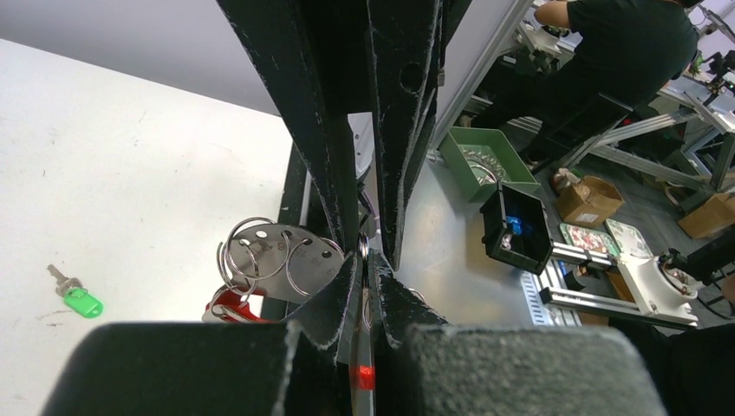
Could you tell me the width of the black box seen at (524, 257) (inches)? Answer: 5.7 in
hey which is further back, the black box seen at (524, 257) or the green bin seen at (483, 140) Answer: The green bin
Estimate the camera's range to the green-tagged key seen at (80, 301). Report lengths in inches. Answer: 17.9 in
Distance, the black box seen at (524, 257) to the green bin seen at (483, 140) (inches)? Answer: 14.9 in
